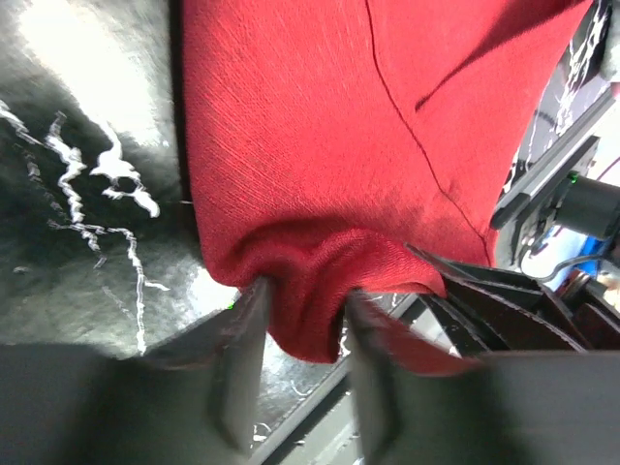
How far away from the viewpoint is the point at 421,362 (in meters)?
0.07

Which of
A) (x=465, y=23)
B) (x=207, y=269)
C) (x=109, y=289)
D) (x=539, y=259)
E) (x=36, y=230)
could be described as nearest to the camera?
(x=36, y=230)

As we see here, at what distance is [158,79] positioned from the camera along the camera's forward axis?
11.1 centimetres

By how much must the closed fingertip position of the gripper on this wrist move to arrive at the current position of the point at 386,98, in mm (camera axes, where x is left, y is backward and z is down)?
(-36, -23, -82)

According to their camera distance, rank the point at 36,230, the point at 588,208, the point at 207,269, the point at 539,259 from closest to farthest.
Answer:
the point at 36,230, the point at 207,269, the point at 588,208, the point at 539,259

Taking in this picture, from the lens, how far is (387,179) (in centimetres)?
19.5

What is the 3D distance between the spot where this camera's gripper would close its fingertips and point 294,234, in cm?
2.1

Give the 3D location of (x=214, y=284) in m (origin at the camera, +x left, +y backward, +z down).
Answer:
(0.041, -0.158, 0.020)

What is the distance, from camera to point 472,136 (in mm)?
232

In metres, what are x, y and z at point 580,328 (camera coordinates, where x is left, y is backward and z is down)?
(-0.119, -0.165, 0.041)

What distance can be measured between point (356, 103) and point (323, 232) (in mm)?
57

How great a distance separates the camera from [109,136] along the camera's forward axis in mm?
109

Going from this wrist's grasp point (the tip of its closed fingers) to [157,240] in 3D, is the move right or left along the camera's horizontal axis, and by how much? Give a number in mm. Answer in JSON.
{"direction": "left", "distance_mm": 52}

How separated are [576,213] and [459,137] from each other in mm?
294

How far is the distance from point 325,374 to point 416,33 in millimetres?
209

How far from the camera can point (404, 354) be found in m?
0.07

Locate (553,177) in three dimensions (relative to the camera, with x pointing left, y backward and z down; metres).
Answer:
(-0.279, -0.430, -0.067)

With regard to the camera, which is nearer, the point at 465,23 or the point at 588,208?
the point at 465,23

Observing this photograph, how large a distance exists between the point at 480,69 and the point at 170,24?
0.17 meters

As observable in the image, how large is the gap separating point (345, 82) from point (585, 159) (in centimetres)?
45.5

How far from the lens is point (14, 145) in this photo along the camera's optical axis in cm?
9.5

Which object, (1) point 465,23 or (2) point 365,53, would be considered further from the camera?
(1) point 465,23

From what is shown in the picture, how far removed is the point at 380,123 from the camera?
17.7 centimetres

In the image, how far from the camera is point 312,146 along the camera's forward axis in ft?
0.51

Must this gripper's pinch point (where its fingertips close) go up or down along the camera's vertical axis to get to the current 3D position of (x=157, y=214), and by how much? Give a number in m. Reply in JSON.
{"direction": "up", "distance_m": 0.027}

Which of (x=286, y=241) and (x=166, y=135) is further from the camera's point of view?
(x=286, y=241)

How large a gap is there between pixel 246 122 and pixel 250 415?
0.301ft
